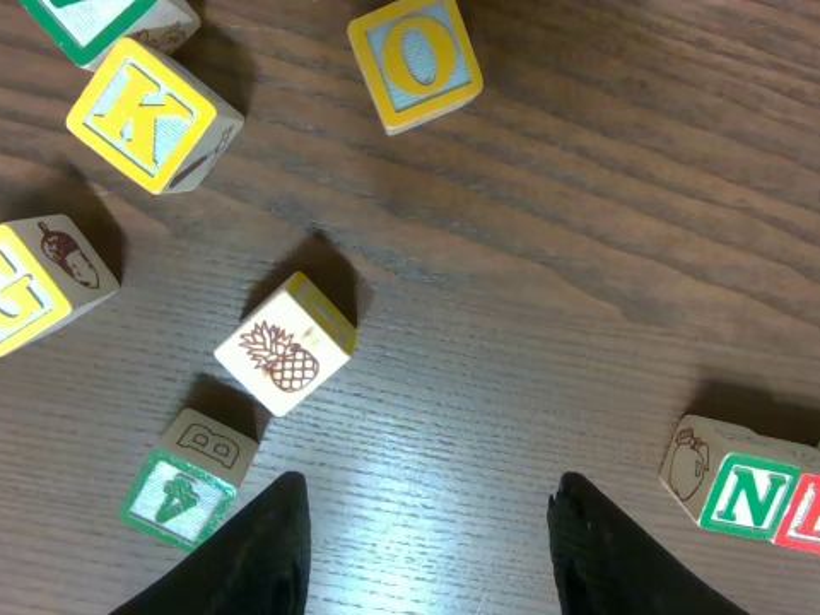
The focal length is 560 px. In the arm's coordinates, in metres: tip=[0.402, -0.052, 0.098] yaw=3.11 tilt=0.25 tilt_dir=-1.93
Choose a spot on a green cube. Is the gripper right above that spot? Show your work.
Green cube: pixel (176, 504)
Where the gripper would land: (398, 338)
Gap right in the picture ≈ -0.072 m
Gap up in the picture ≈ -0.047 m
Picture right, in the arm's axes = (cos(yaw), sin(yaw)) = (cos(3.11), sin(3.11)) = (-1.000, 0.032)
Picture up, in the arm's axes = (-sin(yaw), cos(yaw)) = (-0.032, -1.000)
Move = gap right × picture right + gap up × picture up = -0.072 × (-1.000, 0.032) + (-0.047) × (-0.032, -1.000) = (0.074, 0.045) m
Target = tip + move = (0.402, -0.052) + (0.074, 0.045) = (0.476, -0.007) m
Distance to move = √(0.074² + 0.045²) = 0.087 m
Lined up (within 0.02 m)? 0.087 ≥ 0.02, so no
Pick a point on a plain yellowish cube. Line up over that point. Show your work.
Plain yellowish cube: pixel (409, 40)
Where the gripper would land: (398, 338)
Gap right in the picture ≈ 0.001 m
Gap up in the picture ≈ 0.092 m
Picture right, in the arm's axes = (cos(yaw), sin(yaw)) = (cos(3.11), sin(3.11)) = (-1.000, 0.032)
Picture up, in the arm's axes = (-sin(yaw), cos(yaw)) = (-0.032, -1.000)
Move = gap right × picture right + gap up × picture up = 0.001 × (-1.000, 0.032) + 0.092 × (-0.032, -1.000) = (-0.004, -0.092) m
Target = tip + move = (0.402, -0.052) + (-0.004, -0.092) = (0.398, -0.144) m
Distance to move = √((-0.004)² + (-0.092)²) = 0.092 m
Lined up to begin with (within 0.02 m)? 0.092 ≥ 0.02, so no
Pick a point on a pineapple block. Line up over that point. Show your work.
Pineapple block: pixel (287, 349)
Where the gripper would land: (398, 338)
Gap right in the picture ≈ -0.034 m
Gap up in the picture ≈ 0.006 m
Picture right, in the arm's axes = (cos(yaw), sin(yaw)) = (cos(3.11), sin(3.11)) = (-1.000, 0.032)
Picture up, in the arm's axes = (-sin(yaw), cos(yaw)) = (-0.032, -1.000)
Move = gap right × picture right + gap up × picture up = -0.034 × (-1.000, 0.032) + 0.006 × (-0.032, -1.000) = (0.034, -0.007) m
Target = tip + move = (0.402, -0.052) + (0.034, -0.007) = (0.436, -0.059) m
Distance to move = √(0.034² + (-0.007)²) = 0.035 m
Lined up to begin with (within 0.02 m)? 0.035 ≥ 0.02, so no
